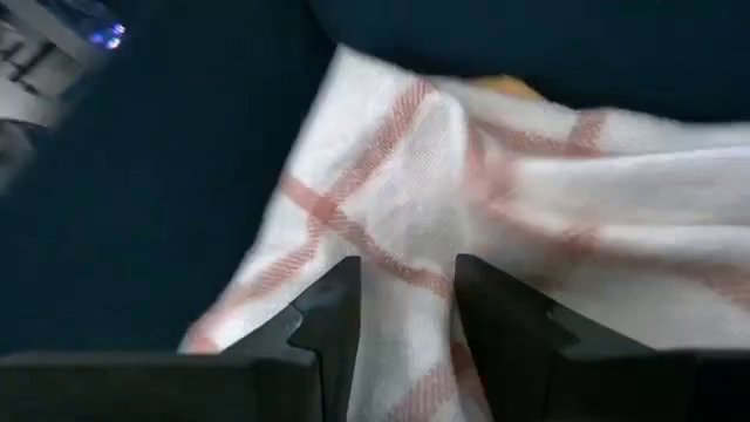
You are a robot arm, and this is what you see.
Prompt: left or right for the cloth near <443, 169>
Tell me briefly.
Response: Hmm, right.

